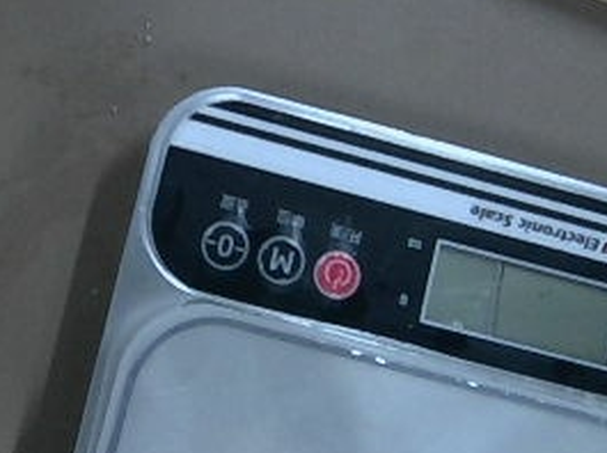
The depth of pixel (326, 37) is 0.29m.
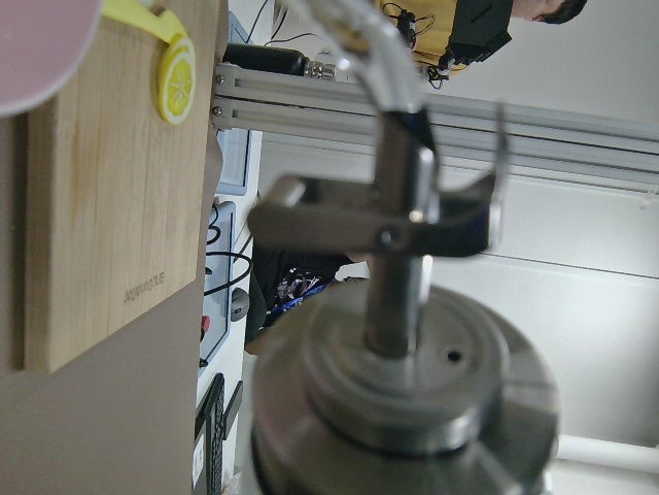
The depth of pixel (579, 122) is 0.49m.
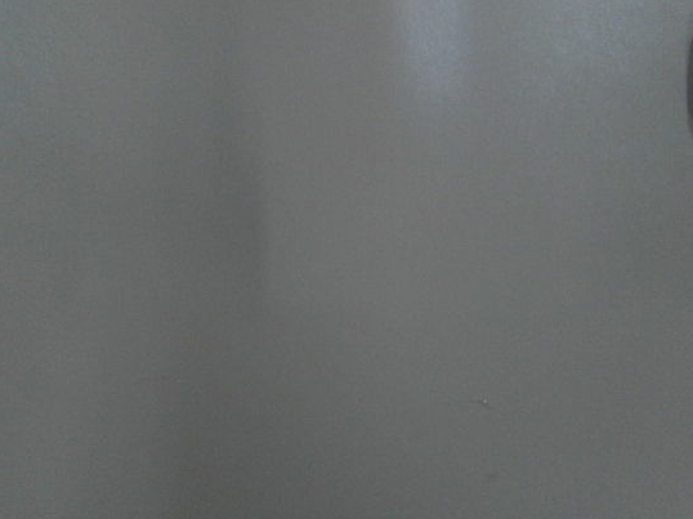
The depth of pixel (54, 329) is 0.32m.
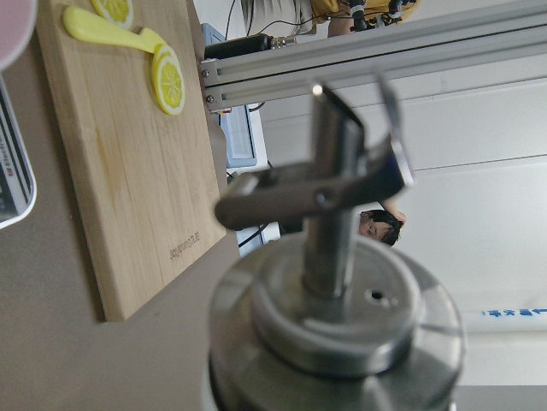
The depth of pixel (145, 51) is 0.37m.
